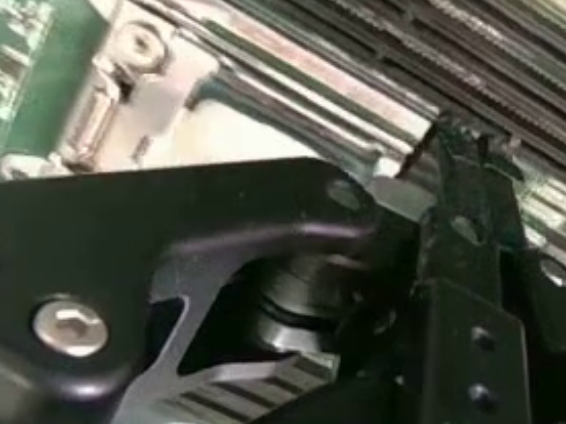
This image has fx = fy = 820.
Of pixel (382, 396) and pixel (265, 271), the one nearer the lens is pixel (382, 396).
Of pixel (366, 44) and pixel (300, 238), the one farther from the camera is pixel (366, 44).
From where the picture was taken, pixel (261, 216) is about 9.9 centimeters away.
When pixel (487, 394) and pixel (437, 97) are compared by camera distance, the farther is pixel (437, 97).
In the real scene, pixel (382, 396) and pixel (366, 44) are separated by 9.5 centimeters, point to point.
